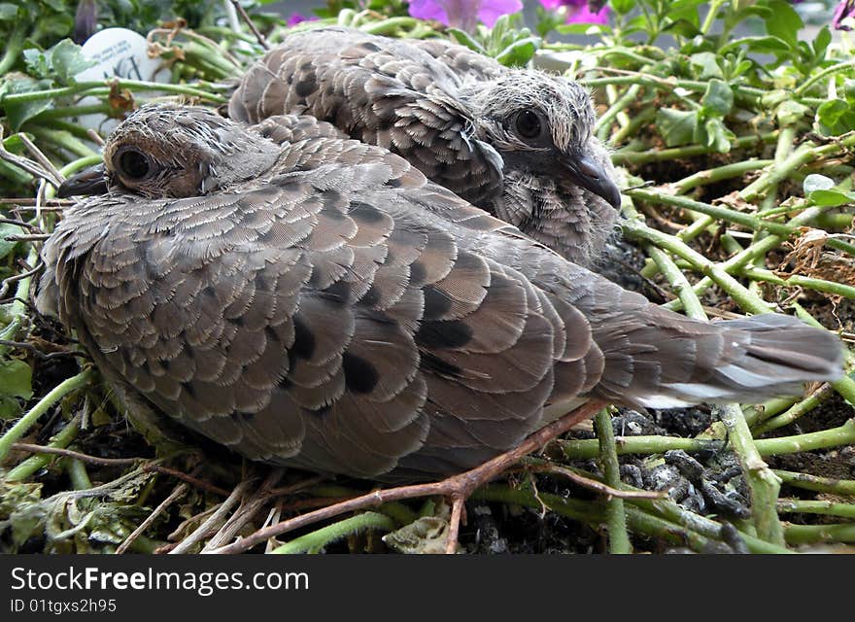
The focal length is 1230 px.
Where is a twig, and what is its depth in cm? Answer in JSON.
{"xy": [422, 489], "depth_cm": 25.9}
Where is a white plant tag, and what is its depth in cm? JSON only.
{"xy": [117, 65], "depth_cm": 39.6}
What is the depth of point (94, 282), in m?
0.295
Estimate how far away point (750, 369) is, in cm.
26.9
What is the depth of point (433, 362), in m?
0.271
